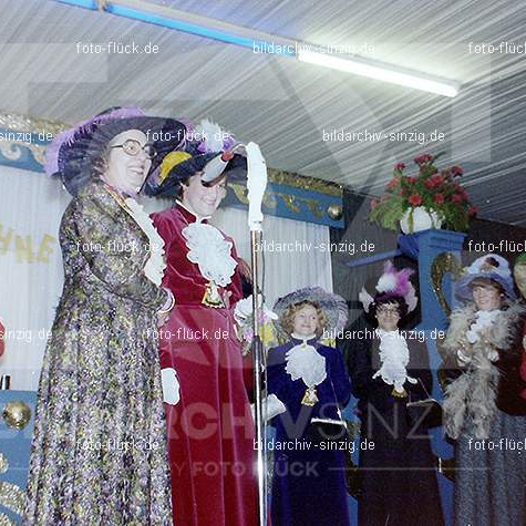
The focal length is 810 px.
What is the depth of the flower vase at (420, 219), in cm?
503.1
